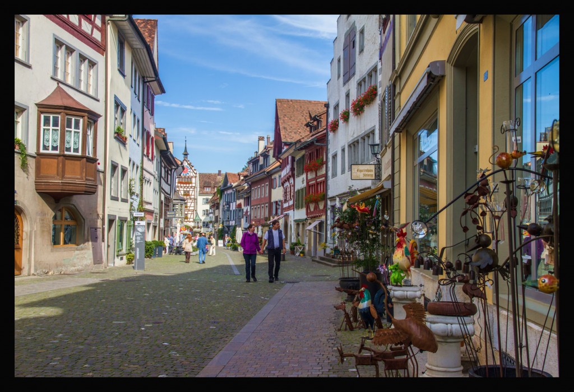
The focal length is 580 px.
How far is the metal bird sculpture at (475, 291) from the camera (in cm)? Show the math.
Edges: (462, 289), (485, 294)
True size ≈ 15.1 cm
Size in the image = √((485 - 462)² + (294 - 289)²) = 24 px
Depth = focal length × true size / size in the image = 580 × 15.1 / 24 = 364.9 cm
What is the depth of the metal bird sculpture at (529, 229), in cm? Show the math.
Edges: (517, 225), (542, 231)
True size ≈ 13.8 cm
Size in the image = √((542 - 517)² + (231 - 225)²) = 26 px
Depth = focal length × true size / size in the image = 580 × 13.8 / 26 = 307.8 cm
